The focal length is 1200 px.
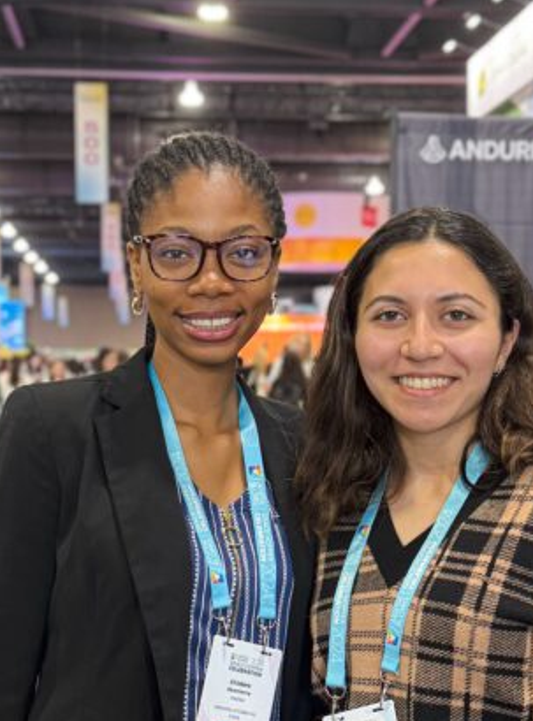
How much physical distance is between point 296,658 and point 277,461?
217 mm

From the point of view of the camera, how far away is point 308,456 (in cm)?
129

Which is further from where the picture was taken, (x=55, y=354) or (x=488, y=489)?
(x=55, y=354)

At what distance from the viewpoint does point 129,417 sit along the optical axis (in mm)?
1225

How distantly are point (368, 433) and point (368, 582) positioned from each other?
18 cm

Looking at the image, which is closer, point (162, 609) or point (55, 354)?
point (162, 609)

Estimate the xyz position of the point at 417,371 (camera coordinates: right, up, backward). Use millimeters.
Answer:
(151, -12, -1194)

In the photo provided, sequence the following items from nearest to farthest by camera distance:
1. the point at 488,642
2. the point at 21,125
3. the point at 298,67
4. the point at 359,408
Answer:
the point at 488,642 < the point at 359,408 < the point at 298,67 < the point at 21,125

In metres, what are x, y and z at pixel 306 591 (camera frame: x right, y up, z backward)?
(0.04, -0.24, -1.22)

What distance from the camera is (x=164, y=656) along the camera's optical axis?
1.11 m

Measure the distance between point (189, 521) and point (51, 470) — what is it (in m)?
0.15

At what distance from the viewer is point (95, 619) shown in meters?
1.14

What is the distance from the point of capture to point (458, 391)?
120cm

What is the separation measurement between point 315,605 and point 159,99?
58.3 ft

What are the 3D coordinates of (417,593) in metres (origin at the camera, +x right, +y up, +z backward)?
(0.15, -0.23, -1.14)

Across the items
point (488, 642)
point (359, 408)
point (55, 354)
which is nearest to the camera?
point (488, 642)

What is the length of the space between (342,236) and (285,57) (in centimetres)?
521

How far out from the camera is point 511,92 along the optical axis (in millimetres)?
5800

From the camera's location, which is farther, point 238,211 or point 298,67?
point 298,67

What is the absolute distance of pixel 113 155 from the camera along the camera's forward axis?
20.9 metres

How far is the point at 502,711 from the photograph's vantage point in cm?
109

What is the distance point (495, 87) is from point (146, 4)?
601 centimetres

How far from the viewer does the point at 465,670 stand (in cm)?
110
